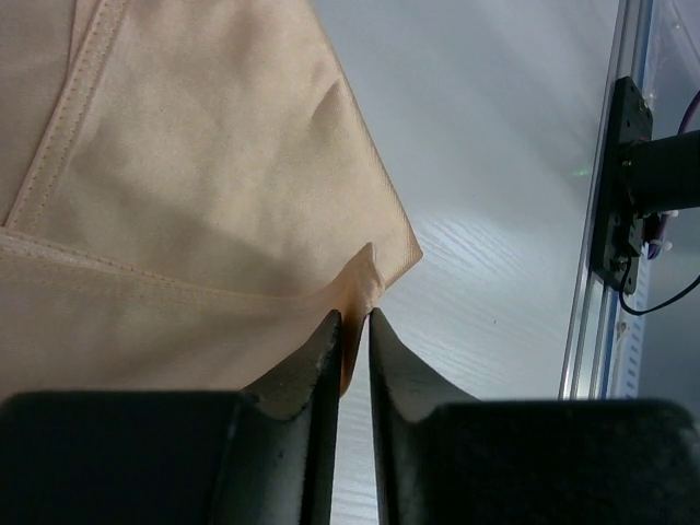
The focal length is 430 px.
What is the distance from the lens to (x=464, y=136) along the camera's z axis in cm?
25.7

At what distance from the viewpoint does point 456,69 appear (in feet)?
0.84

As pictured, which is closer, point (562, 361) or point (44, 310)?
point (44, 310)

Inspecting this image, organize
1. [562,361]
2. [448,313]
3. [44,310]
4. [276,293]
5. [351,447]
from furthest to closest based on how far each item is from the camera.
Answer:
[562,361] > [448,313] > [351,447] > [276,293] > [44,310]

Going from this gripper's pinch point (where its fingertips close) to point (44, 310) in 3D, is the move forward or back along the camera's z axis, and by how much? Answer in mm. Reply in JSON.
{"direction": "back", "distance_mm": 25}

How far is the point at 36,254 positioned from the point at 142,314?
0.03 meters

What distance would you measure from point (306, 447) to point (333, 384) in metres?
0.05

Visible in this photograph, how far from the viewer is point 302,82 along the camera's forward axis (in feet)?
0.61

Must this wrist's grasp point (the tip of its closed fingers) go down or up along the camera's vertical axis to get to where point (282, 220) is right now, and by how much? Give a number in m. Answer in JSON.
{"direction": "up", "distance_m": 0.037}

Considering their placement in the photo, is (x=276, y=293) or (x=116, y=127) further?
(x=276, y=293)

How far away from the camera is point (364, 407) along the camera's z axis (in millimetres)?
199

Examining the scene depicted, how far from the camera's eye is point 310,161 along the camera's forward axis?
18.6 cm

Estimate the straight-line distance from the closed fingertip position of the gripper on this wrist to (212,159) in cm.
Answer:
7.7

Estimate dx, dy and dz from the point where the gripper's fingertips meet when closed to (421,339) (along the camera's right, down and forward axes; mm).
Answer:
(36, 21, 76)

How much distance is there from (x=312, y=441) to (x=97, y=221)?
0.354ft

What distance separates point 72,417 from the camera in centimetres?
3.4

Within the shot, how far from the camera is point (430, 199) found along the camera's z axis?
0.23 metres

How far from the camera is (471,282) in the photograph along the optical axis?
0.26 meters

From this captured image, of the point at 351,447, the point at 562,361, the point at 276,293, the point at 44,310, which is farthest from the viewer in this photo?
the point at 562,361

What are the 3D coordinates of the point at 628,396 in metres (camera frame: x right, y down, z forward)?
(0.243, 0.118, 0.378)

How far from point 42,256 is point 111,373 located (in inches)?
1.60

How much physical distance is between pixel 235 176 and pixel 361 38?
0.10m

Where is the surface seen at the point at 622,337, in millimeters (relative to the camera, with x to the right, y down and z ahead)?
(236, 65, 376)

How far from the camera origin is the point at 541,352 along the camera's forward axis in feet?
0.98

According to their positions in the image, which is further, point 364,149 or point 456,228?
point 456,228

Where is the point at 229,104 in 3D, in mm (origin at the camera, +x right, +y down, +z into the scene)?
(-48, -61, 163)

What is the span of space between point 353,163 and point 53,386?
14.4 centimetres
